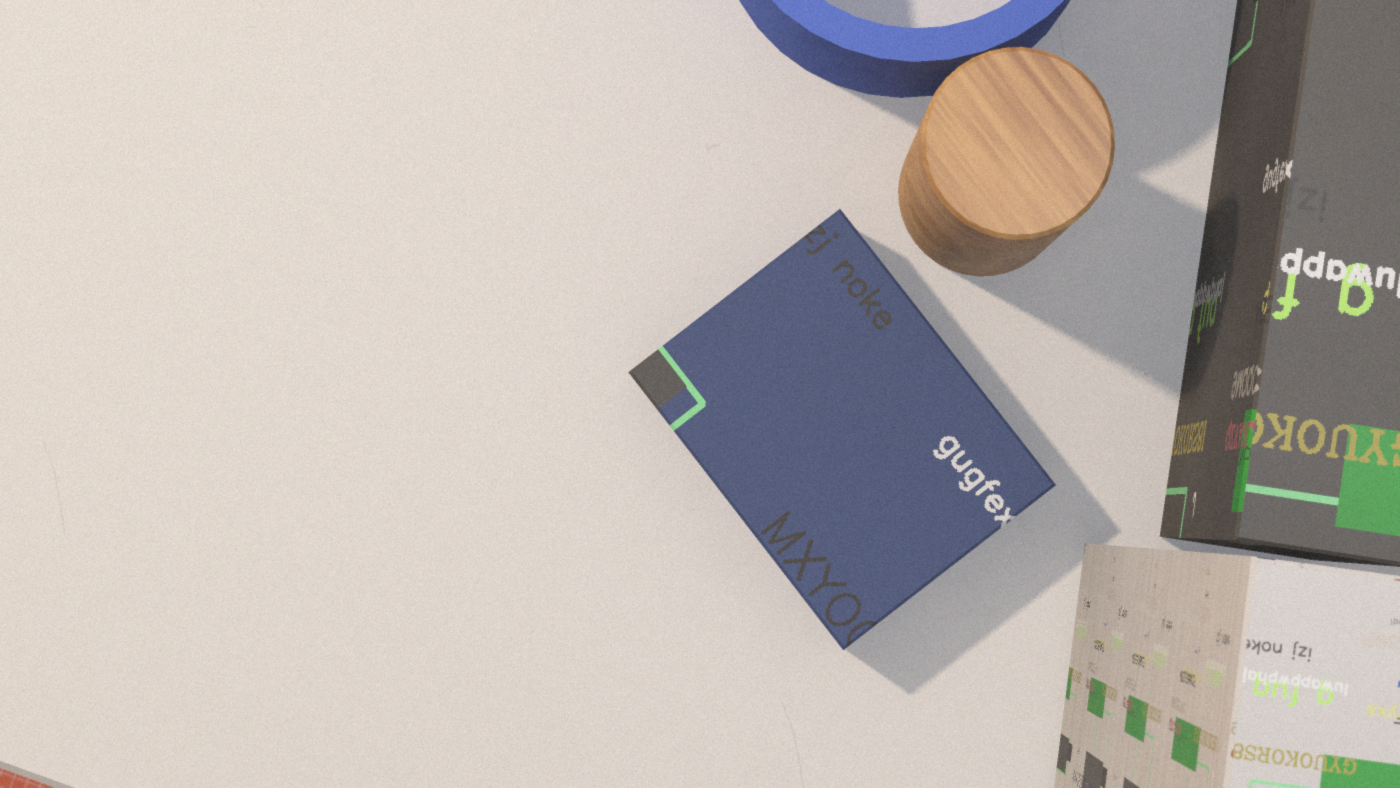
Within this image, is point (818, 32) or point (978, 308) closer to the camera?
point (818, 32)

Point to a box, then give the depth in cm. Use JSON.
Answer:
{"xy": [842, 429], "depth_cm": 57.8}

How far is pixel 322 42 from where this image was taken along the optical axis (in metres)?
0.61

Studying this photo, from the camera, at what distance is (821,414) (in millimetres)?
578

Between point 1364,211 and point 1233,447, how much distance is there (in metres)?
0.06

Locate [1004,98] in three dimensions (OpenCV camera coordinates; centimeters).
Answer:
(6.3, -6.2, 52.1)

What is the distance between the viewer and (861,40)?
55.6cm

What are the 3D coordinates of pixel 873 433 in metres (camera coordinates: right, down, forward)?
(0.040, 0.009, 0.578)

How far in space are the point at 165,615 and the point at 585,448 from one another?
10.9 centimetres

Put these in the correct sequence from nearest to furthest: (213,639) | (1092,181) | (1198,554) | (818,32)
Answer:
(1198,554) < (1092,181) < (818,32) < (213,639)

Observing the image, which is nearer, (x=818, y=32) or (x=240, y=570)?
(x=818, y=32)

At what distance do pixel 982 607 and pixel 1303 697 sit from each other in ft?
0.66

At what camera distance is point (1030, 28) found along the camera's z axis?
557 millimetres

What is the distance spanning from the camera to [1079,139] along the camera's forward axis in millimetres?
520

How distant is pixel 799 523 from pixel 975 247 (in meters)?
0.08

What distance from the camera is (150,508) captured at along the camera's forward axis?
0.60 m

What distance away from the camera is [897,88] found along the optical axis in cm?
59.1

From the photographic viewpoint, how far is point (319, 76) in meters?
0.61
